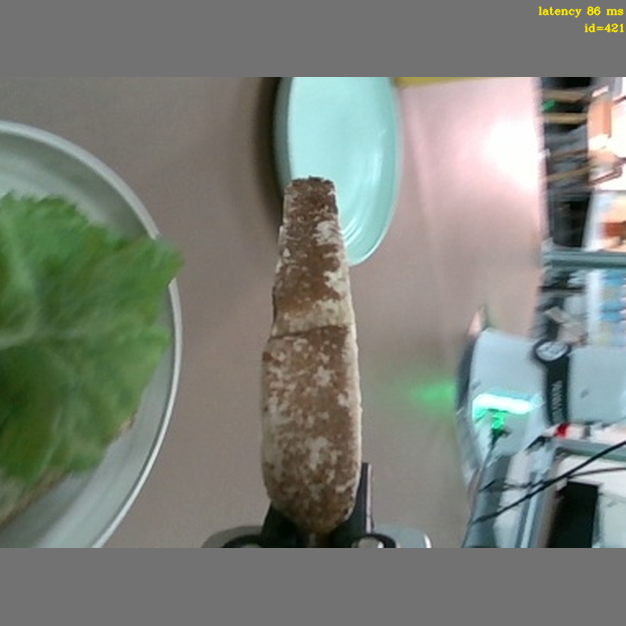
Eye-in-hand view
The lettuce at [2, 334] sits 26cm from the camera.
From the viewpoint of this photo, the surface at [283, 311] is 13cm away.
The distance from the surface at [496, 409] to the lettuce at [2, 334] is 81cm.
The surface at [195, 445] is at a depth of 41cm.
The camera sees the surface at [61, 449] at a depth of 29cm.
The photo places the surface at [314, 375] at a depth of 12cm.
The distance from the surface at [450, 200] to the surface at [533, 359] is 28cm.
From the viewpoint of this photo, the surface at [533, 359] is 94cm away.
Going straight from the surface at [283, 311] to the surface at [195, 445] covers 30cm.
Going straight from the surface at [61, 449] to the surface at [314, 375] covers 21cm.
